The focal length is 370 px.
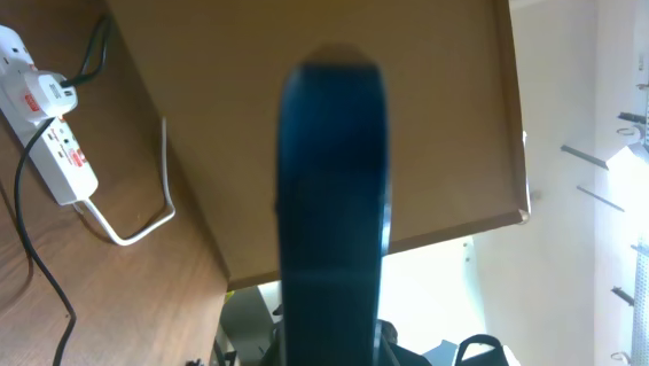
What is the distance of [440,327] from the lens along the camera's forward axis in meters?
2.98

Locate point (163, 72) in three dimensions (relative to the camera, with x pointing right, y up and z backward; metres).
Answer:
(-0.336, 0.230, -0.792)

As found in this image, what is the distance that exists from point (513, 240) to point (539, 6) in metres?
1.60

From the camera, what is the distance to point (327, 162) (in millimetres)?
55

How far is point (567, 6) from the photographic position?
2.21 metres

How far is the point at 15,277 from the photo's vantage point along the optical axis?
0.37 metres

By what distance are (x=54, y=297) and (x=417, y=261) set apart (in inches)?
103.57

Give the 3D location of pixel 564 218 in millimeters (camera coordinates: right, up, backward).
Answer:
(1788, -264, -2683)

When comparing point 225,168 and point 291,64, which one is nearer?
point 291,64

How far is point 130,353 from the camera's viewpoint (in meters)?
0.50

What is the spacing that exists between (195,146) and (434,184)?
0.56 m

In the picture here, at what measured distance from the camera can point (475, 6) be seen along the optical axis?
2.459 feet

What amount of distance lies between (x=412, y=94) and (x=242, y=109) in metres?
0.37

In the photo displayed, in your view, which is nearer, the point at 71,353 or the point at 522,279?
the point at 71,353

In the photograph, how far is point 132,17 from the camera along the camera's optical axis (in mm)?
759

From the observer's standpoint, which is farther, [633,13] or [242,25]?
[633,13]

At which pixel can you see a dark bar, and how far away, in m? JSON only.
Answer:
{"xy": [333, 211], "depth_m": 0.057}

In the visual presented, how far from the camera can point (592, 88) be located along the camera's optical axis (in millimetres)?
2371
